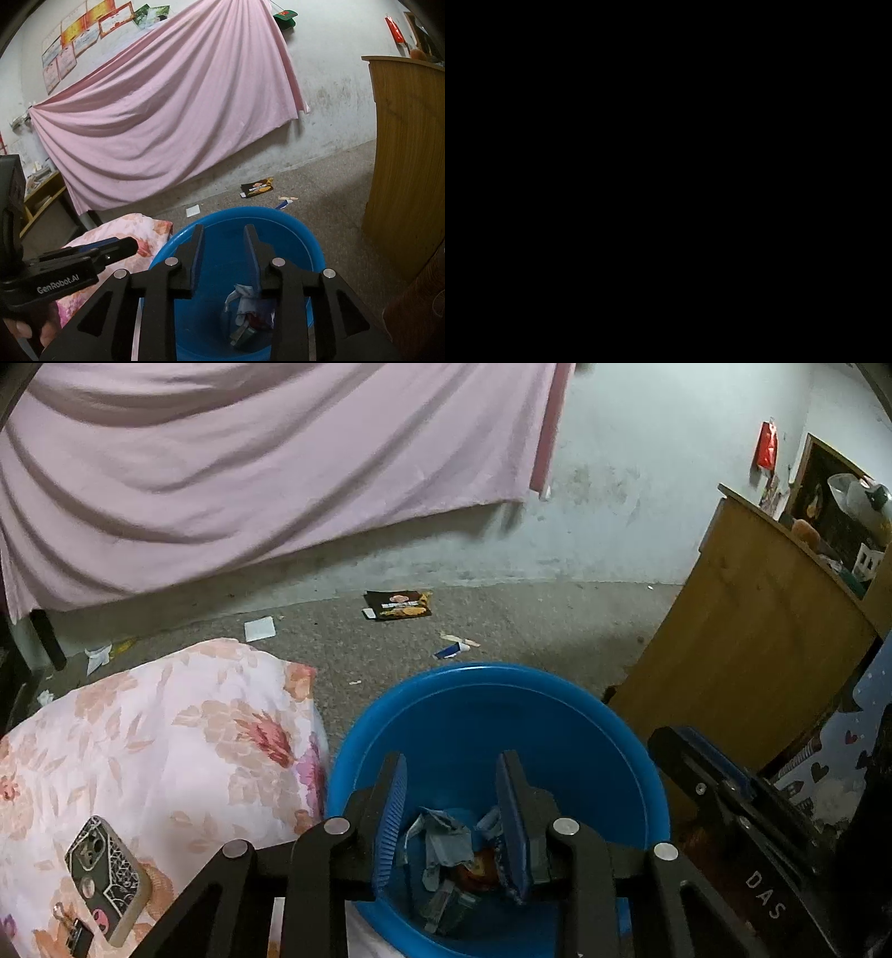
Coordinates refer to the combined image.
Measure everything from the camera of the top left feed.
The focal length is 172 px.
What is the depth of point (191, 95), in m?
0.854
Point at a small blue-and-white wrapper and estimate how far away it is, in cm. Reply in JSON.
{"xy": [286, 201], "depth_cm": 93.3}
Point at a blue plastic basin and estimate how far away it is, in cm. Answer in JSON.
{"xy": [289, 222], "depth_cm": 24.0}
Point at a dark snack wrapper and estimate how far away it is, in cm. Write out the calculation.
Pixel: (257, 187)
Edge pixels: (241, 192), (272, 184)
Apparent size = √((272 - 241)² + (192 - 184)²) = 32 px
Physical size ≈ 21.3 cm
Distance = focal length · physical size / apparent size = 172 · 21.3 / 32 = 114.5 cm
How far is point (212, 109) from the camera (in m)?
0.879
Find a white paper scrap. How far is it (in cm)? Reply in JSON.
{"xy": [192, 210], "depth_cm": 115.4}
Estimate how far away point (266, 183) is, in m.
1.131
